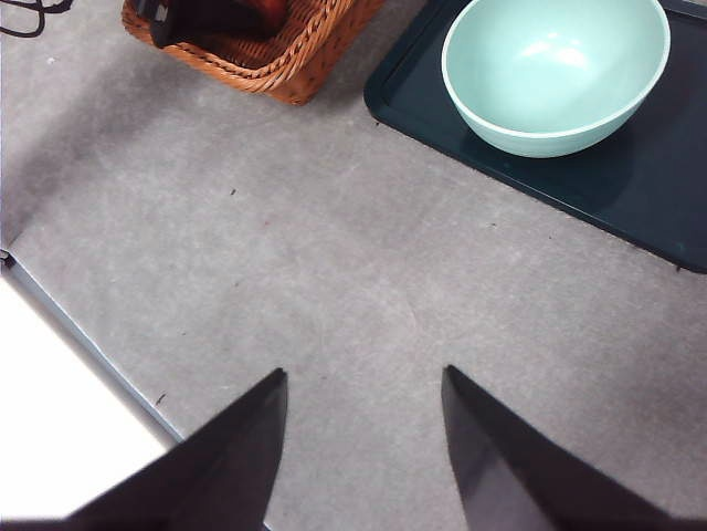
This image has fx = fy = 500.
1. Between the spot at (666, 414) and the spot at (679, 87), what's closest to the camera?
spot at (666, 414)
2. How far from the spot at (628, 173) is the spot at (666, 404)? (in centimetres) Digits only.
13.4
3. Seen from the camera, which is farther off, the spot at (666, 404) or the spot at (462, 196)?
spot at (462, 196)
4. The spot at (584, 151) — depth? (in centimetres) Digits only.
31.4
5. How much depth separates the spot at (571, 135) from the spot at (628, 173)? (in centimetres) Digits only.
4.0
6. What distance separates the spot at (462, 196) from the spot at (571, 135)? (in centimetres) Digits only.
8.4
